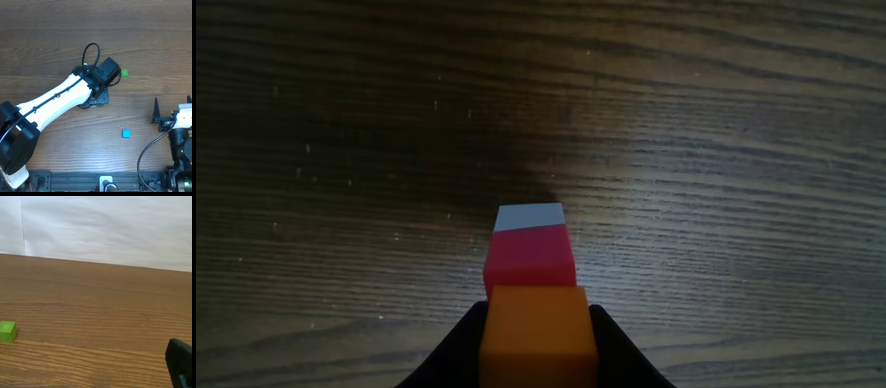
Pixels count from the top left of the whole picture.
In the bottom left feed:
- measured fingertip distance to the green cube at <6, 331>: 234mm.
